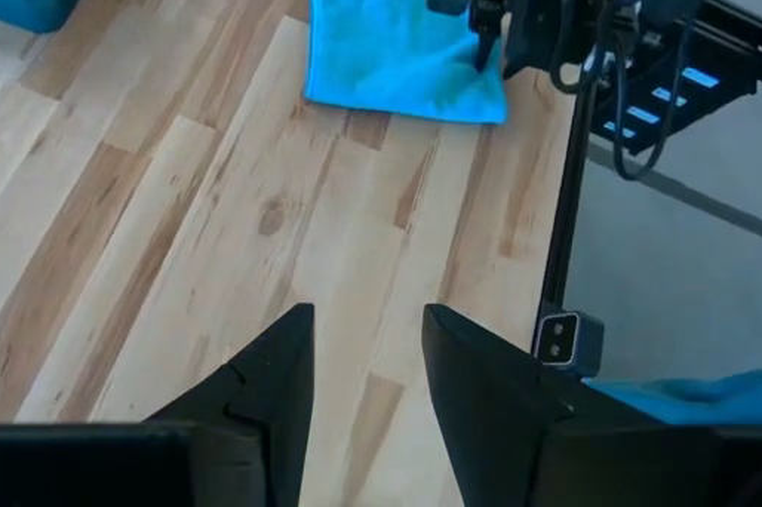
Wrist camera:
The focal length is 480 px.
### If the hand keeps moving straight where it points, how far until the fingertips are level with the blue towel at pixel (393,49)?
40.5cm along the approach axis.

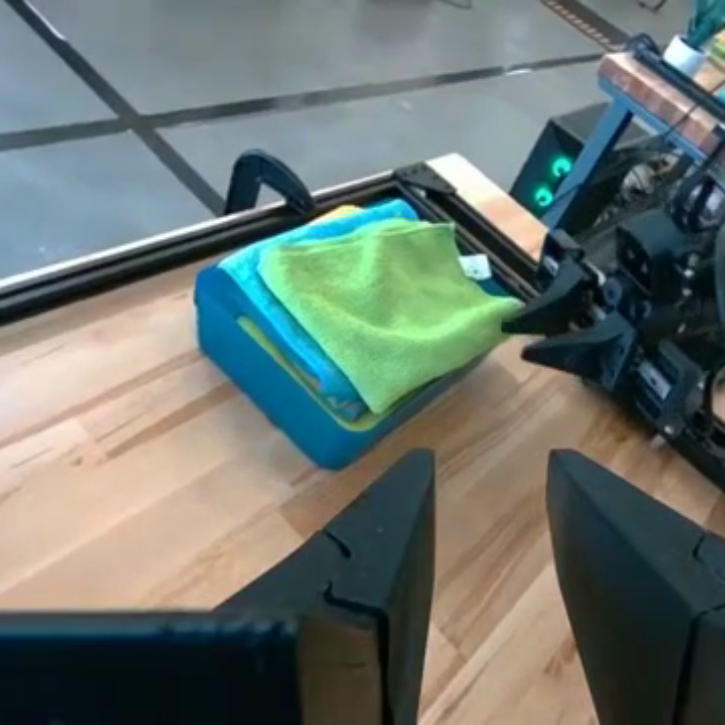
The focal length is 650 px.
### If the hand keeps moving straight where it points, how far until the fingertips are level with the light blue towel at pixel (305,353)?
35.8cm along the approach axis.

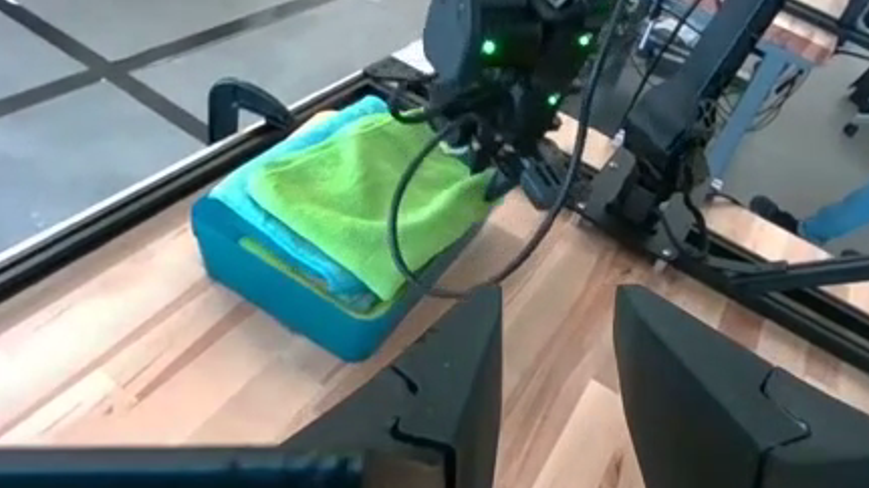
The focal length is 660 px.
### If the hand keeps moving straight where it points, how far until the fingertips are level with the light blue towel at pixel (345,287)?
35.6cm along the approach axis.

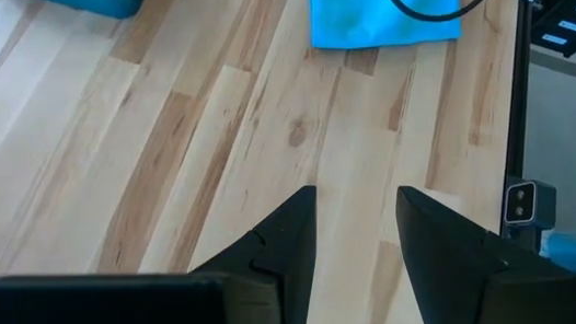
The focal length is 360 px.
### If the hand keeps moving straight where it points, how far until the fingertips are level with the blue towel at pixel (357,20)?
37.7cm along the approach axis.

